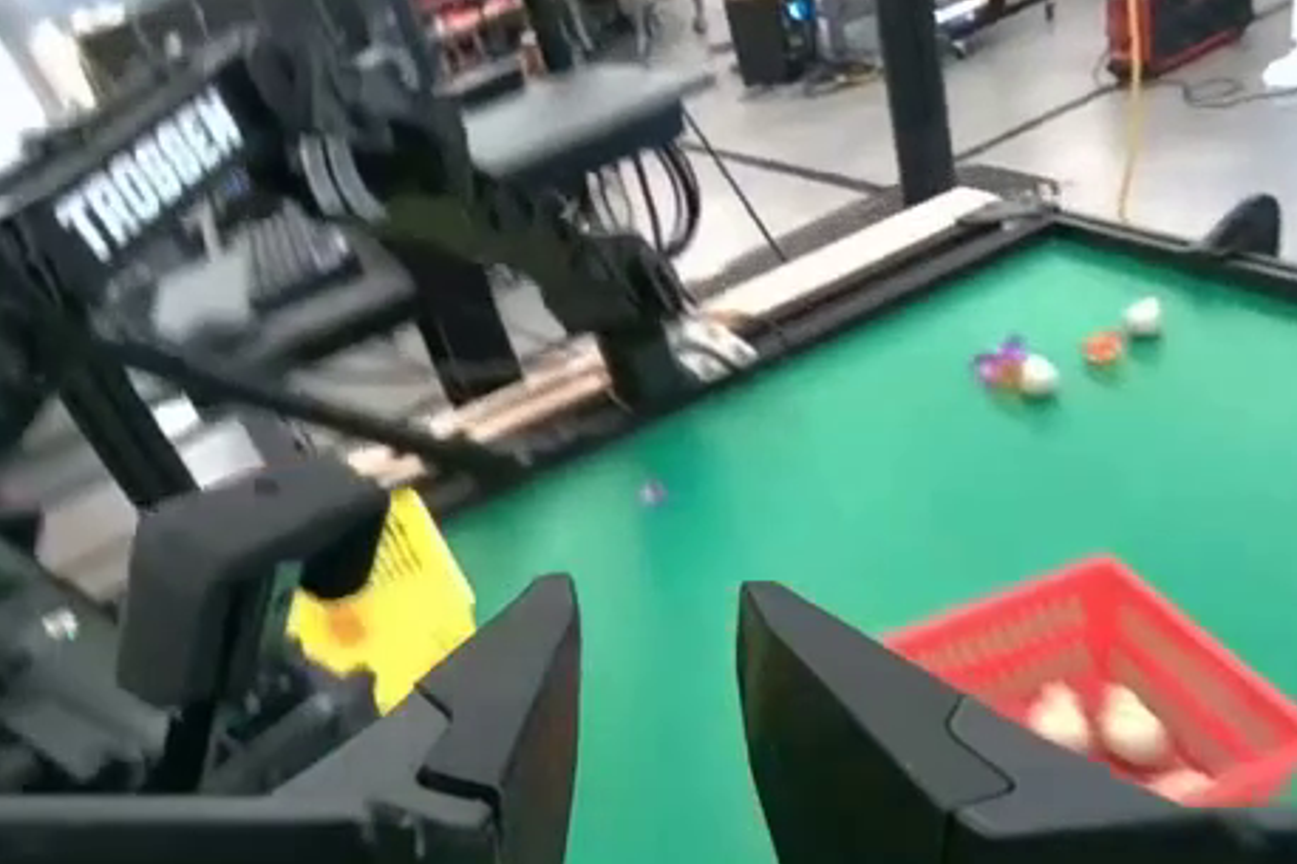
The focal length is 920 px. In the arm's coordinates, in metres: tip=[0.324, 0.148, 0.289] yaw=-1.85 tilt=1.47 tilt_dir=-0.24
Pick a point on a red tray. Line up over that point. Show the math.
Red tray: at (1139, 678)
Going straight down, the gripper lands: below the picture
Offset right in the picture ~ 0.132 m
Offset up in the picture ~ 0.201 m
Picture right, in the arm's axes = (cos(yaw), sin(yaw)) = (cos(-1.85), sin(-1.85)) = (-0.276, -0.961)
Picture up, in the arm's axes = (-sin(yaw), cos(yaw)) = (0.961, -0.276)
Move = offset right * picture right + offset up * picture up = 0.132 * (-0.276, -0.961) + 0.201 * (0.961, -0.276) = (0.157, -0.182) m
Goal = tip + move = (0.324, 0.148) + (0.157, -0.182) = (0.481, -0.034) m
Distance to move = sqrt(0.157**2 + (-0.182)**2) = 0.240 m
Lined up to begin with (within 0.02 m)? 0.240 >= 0.02, so no
